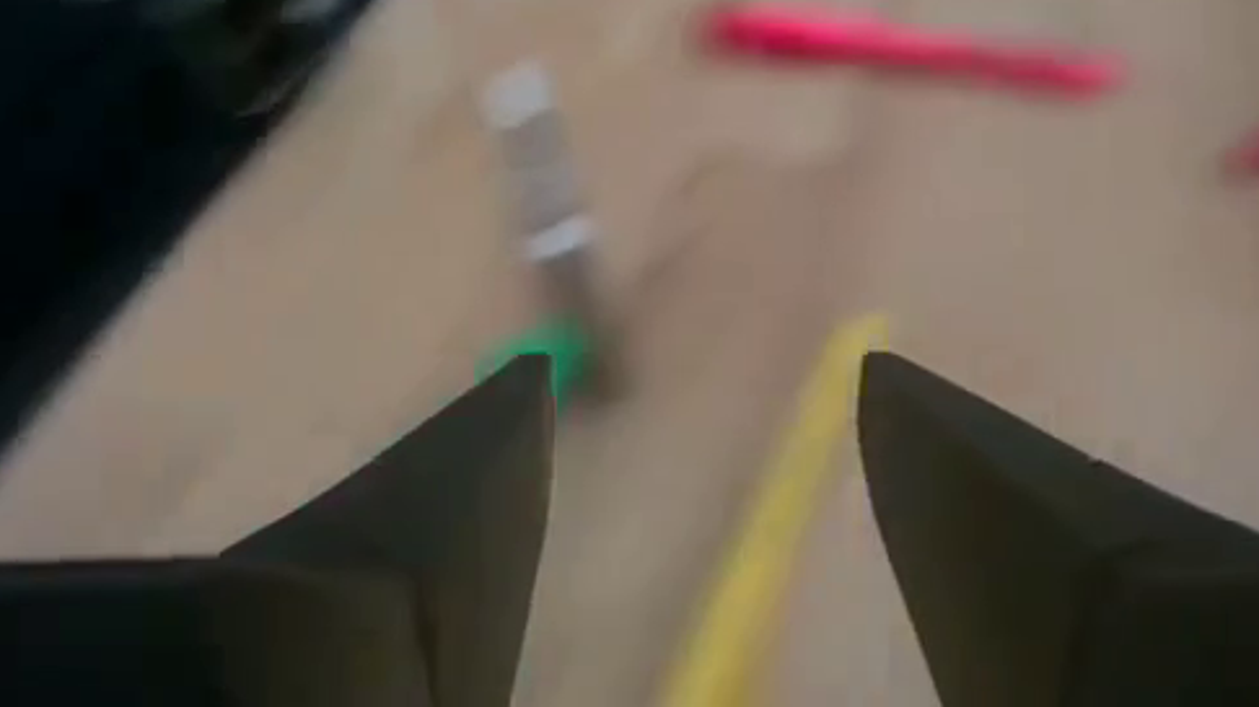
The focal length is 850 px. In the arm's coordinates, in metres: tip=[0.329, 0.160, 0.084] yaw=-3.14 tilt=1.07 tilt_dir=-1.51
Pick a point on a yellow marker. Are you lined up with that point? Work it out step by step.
Yellow marker: pixel (729, 643)
Spot straight below the gripper: (728, 609)
Error right in the picture ≈ 0.000 m
Error up in the picture ≈ -0.005 m
Picture right, in the arm's axes = (cos(yaw), sin(yaw)) = (cos(-3.14), sin(-3.14)) = (-1.000, -0.002)
Picture up, in the arm's axes = (-sin(yaw), cos(yaw)) = (0.002, -1.000)
Move = error right × picture right + error up × picture up = 0.000 × (-1.000, -0.002) + (-0.005) × (0.002, -1.000) = (0.000, 0.005) m
Target = tip + move = (0.329, 0.160) + (0.000, 0.005) = (0.329, 0.165) m
Distance to move = √(0.000² + 0.005²) = 0.005 m
Lined up (within 0.02 m)? 0.005 < 0.02, so yes
